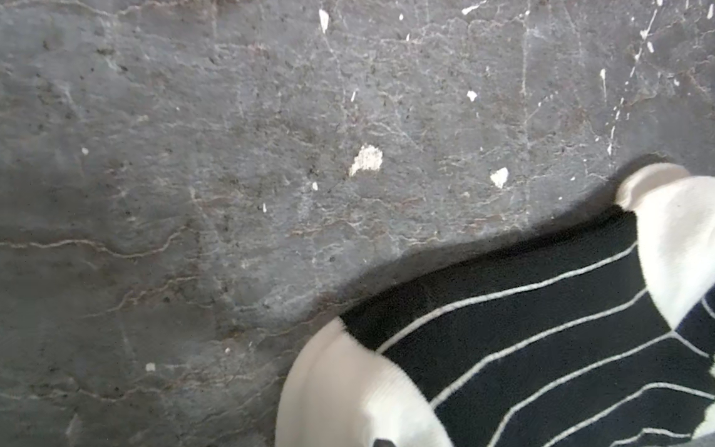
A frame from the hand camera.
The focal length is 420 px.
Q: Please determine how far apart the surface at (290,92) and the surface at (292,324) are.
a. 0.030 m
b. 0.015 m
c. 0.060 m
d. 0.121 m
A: c.
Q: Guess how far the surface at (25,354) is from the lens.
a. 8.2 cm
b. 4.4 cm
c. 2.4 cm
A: a.
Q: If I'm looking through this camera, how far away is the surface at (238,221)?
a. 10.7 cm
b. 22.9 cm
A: a.
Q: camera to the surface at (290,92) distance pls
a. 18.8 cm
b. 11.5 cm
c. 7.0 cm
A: b.
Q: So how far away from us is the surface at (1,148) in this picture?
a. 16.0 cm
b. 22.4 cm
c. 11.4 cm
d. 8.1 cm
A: d.
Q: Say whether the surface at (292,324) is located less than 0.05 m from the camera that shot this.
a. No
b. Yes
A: a.
